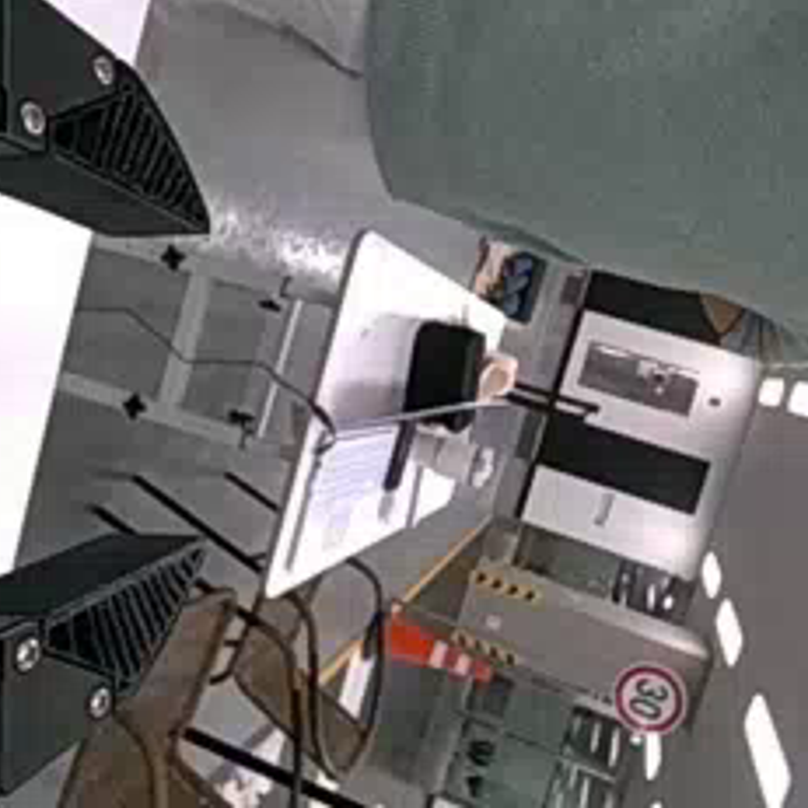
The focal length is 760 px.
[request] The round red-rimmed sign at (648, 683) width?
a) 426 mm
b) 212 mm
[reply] a
